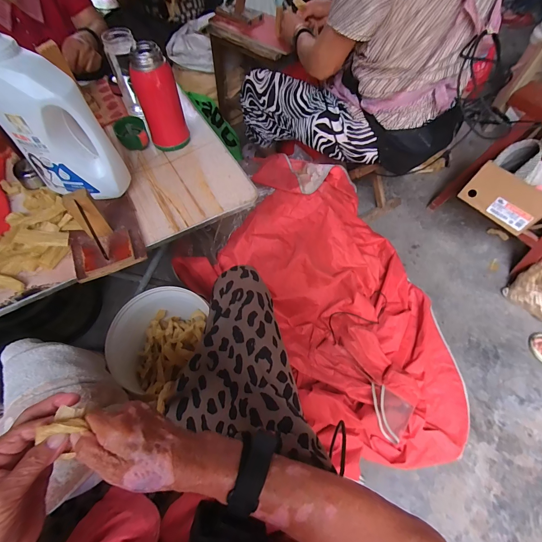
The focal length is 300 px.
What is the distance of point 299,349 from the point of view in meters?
0.873

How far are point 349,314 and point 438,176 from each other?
82.1 centimetres

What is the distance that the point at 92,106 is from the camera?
2.371 ft

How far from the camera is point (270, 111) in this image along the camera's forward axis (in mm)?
946

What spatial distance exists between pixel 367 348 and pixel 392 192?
0.759m

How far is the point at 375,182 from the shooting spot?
3.978 feet

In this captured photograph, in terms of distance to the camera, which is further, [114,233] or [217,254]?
[217,254]

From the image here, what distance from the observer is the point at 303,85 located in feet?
2.966

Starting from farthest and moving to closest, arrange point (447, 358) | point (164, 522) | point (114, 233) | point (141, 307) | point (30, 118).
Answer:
point (447, 358) → point (141, 307) → point (114, 233) → point (30, 118) → point (164, 522)

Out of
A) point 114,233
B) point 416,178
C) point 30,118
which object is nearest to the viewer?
point 30,118

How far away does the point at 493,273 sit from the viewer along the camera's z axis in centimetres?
112.9

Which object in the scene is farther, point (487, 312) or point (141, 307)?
point (487, 312)

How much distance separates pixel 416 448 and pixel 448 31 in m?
0.985

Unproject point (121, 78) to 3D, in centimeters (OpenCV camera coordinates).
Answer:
(-33.5, -42.8, 64.2)

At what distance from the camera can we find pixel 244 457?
274mm

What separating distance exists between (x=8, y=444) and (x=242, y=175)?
537mm

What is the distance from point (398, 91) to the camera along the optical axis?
75.8cm

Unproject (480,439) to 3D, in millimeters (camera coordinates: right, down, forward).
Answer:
(565, 459, 844)

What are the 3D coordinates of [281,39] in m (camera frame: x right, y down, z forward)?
(0.032, -0.799, 1.036)

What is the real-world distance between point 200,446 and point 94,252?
38.1 cm

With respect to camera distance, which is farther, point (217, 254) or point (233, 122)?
point (233, 122)

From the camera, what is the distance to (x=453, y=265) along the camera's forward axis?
1143mm

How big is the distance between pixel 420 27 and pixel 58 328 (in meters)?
1.201
